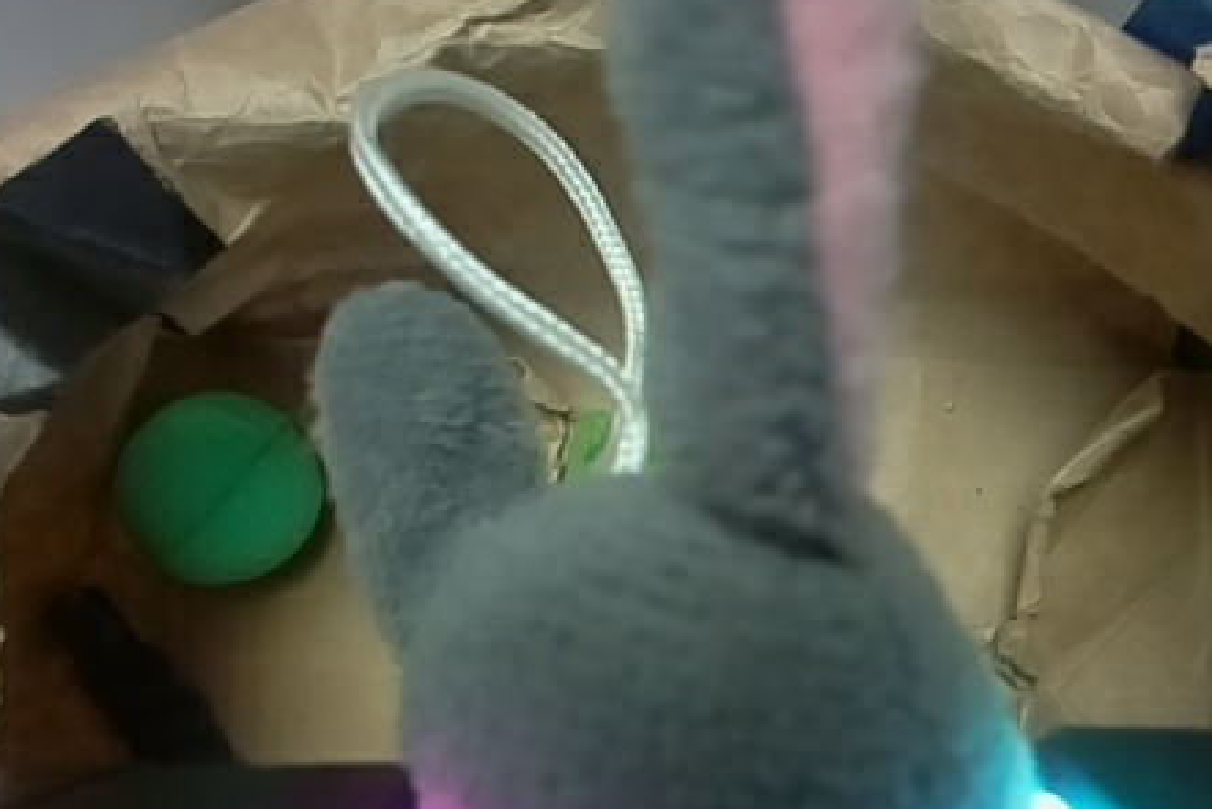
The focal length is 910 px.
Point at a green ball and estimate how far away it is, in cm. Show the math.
Pixel: (215, 492)
Endpoints: (143, 546), (301, 428)
Apparent size = √((301 − 143)² + (546 − 428)²) = 197 px
Actual size ≈ 3.8 cm
Depth = focal length × actual size / apparent size = 910 × 3.8 / 197 = 17.6 cm
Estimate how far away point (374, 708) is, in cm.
20.3
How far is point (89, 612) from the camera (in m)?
0.182
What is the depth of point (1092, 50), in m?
0.114
